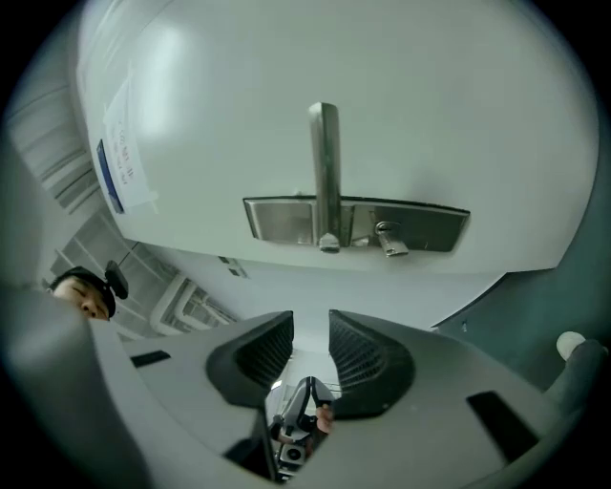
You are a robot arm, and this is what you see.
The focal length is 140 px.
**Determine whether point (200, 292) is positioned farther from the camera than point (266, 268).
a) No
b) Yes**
b) Yes

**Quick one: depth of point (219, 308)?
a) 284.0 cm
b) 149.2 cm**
b) 149.2 cm

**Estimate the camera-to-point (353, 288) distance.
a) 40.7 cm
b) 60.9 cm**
b) 60.9 cm

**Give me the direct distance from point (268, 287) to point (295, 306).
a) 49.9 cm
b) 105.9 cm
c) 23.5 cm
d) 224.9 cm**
c) 23.5 cm

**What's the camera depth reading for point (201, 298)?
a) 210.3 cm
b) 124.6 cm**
b) 124.6 cm

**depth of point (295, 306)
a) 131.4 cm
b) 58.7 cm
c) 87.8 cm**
c) 87.8 cm

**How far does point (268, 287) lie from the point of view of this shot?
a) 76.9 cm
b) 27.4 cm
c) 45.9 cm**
a) 76.9 cm

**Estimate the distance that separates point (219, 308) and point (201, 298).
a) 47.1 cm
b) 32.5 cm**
b) 32.5 cm

